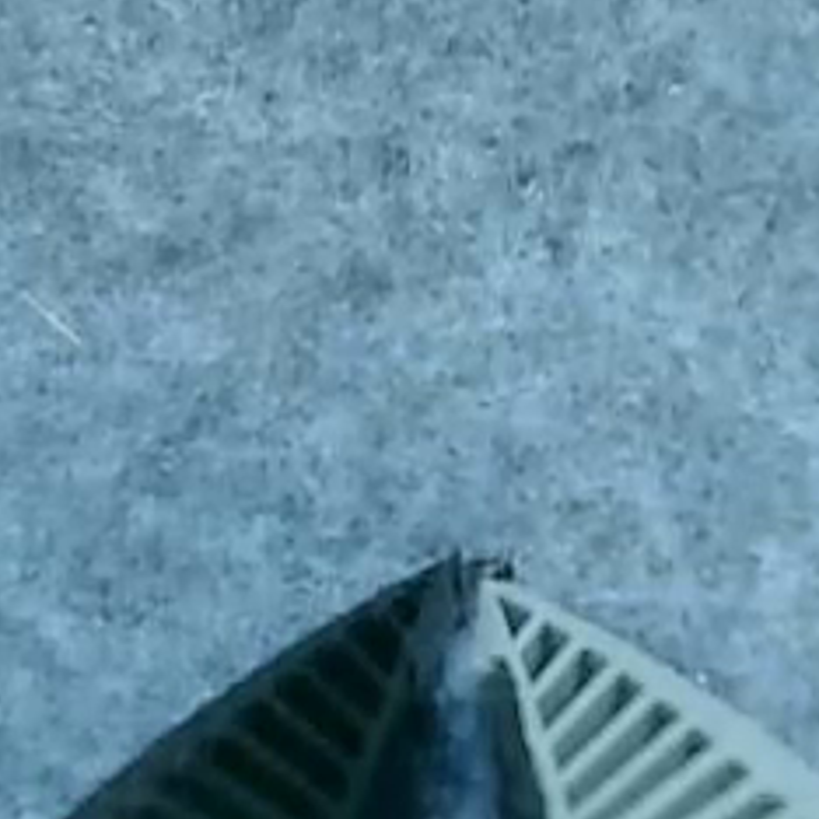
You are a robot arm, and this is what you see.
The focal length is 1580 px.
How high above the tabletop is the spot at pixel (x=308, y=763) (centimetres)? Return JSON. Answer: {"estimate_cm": 2.5}
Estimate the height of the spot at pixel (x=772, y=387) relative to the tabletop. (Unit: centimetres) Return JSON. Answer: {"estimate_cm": 0.0}
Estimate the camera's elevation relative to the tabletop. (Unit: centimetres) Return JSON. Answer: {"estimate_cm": 13.0}
